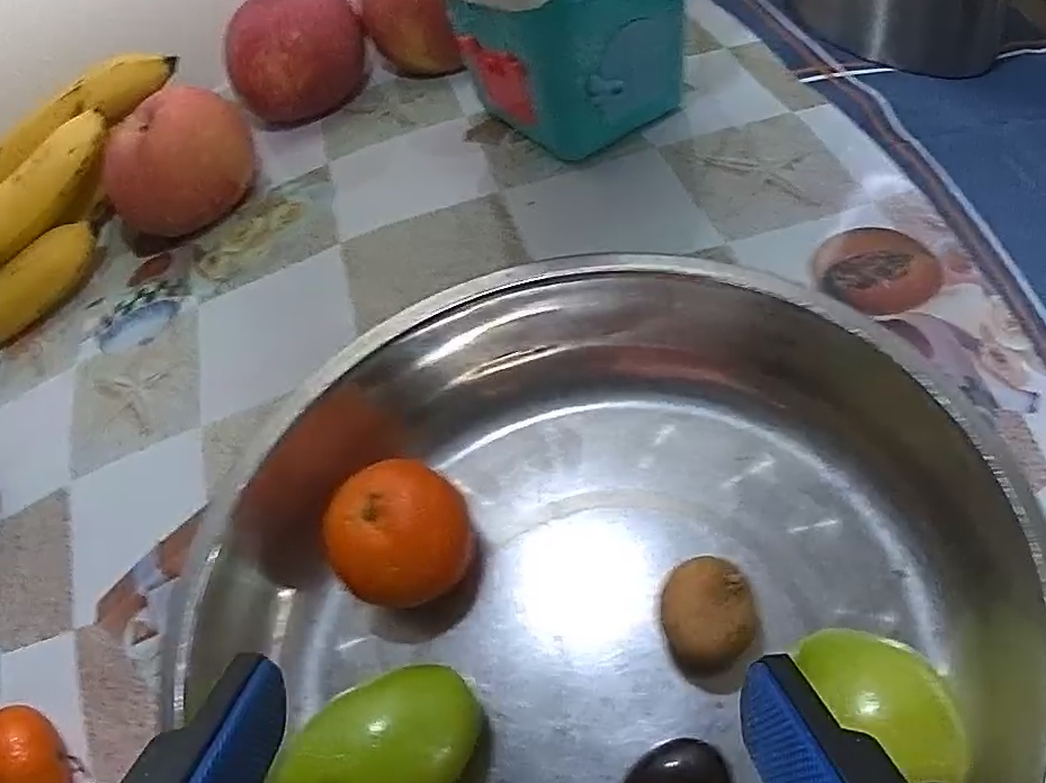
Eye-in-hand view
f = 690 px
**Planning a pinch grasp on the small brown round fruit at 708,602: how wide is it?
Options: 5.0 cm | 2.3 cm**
2.3 cm

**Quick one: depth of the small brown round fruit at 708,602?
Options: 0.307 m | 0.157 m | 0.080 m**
0.157 m

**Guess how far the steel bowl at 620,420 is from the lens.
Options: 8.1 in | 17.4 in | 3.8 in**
8.1 in

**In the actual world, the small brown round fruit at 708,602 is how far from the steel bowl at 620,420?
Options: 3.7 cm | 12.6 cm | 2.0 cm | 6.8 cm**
6.8 cm

